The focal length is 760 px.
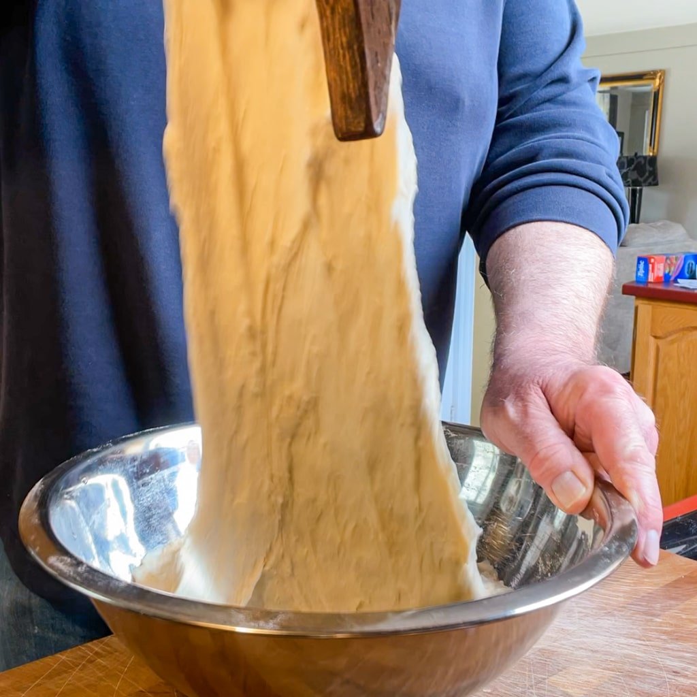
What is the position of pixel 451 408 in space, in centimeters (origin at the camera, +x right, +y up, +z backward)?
(28, -16, -206)

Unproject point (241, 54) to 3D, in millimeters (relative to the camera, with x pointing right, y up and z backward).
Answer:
(-59, 164, -426)

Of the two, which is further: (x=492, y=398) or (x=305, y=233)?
(x=492, y=398)

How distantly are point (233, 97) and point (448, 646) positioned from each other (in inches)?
12.3

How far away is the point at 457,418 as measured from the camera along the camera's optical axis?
2.12 metres

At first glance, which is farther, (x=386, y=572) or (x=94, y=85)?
(x=94, y=85)

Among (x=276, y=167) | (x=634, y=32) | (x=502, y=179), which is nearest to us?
(x=276, y=167)

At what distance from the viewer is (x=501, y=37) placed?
31.5 inches

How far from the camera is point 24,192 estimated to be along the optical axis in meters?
0.61

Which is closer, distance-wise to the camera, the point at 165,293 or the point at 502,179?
the point at 165,293

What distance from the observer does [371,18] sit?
0.77ft

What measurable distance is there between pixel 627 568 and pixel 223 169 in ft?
1.52

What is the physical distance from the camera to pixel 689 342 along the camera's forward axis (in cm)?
201

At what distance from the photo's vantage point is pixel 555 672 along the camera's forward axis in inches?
19.8

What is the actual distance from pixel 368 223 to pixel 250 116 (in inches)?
3.7

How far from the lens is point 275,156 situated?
1.40 feet

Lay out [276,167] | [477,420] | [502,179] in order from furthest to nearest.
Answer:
[477,420] → [502,179] → [276,167]

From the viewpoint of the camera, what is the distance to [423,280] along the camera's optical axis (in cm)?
76

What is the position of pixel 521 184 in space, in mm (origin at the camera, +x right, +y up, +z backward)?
(167, 158, -736)

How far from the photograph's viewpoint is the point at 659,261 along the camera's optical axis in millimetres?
2109

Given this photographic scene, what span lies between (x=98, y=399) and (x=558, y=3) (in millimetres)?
629

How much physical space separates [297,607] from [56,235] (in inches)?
13.6

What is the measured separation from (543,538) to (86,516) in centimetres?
30
